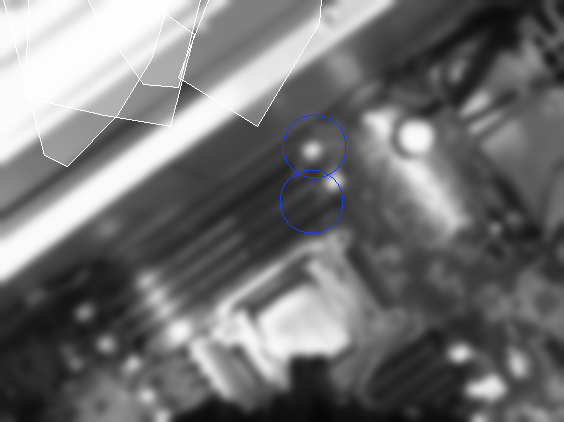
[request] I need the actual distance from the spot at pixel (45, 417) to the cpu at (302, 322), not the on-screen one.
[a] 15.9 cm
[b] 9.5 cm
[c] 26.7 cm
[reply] [a] 15.9 cm
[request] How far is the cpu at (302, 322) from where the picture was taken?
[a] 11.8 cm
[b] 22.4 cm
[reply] [b] 22.4 cm
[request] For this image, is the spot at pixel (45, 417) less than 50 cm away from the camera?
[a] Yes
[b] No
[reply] [a] Yes
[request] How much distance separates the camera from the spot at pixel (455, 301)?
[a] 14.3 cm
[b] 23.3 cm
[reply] [b] 23.3 cm
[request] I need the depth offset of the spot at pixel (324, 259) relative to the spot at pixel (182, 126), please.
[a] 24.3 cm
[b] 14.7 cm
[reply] [b] 14.7 cm
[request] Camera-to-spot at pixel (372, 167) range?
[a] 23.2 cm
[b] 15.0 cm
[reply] [a] 23.2 cm
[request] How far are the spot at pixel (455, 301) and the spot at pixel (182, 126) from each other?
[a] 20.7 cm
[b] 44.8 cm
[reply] [a] 20.7 cm
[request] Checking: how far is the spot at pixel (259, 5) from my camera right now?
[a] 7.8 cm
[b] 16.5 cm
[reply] [a] 7.8 cm
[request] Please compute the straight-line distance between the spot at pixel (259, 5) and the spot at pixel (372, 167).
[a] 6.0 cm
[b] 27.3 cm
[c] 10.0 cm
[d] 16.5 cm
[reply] [d] 16.5 cm
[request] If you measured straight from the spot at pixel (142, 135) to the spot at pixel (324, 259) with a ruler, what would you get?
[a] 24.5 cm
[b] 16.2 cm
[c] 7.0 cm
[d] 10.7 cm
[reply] [b] 16.2 cm
